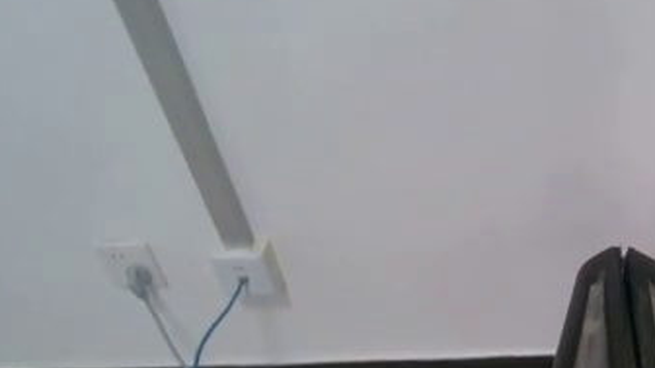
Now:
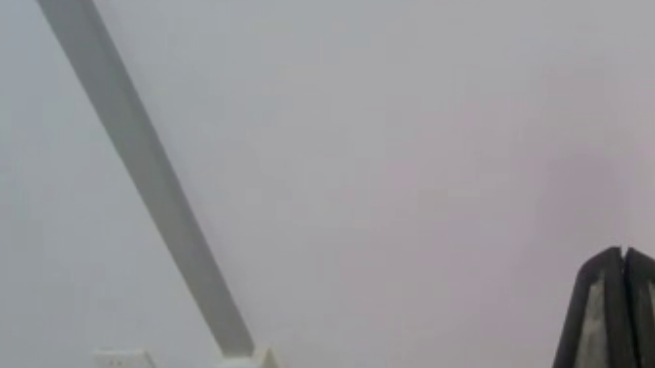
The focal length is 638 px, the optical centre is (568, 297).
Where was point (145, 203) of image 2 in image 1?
[148, 70]
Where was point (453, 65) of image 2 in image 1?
out of view
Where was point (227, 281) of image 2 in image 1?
[228, 163]
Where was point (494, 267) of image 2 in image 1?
[491, 152]
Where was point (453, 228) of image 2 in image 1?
[451, 107]
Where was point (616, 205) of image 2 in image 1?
[612, 83]
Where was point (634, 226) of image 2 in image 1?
[629, 108]
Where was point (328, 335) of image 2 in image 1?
[328, 227]
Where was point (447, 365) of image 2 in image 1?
[445, 262]
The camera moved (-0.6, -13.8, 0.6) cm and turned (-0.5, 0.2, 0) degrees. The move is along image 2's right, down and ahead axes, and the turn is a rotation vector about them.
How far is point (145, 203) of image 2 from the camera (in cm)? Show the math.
Match in image 1: (148, 70)
Lens distortion: small
Without the rotation = (148, 70) rotated by (0.5, -0.2, 0) degrees = (143, 63)
Parallax in y = 63 - 203 = -140 px
Pixels from centre = 63 - 297 = -234 px
Depth = (focal length * move down - pixels from centre * move ahead) / parallax = (638 * (-13.8) - (-234) * 0.6) / (-140) = (-8804.4 - (-140.4)) / (-140) = -8664 / (-140) = 61.9 cm
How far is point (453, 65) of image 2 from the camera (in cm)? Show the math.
Match in image 1: out of view, so can't triangulate
Depth: about 56.8 cm
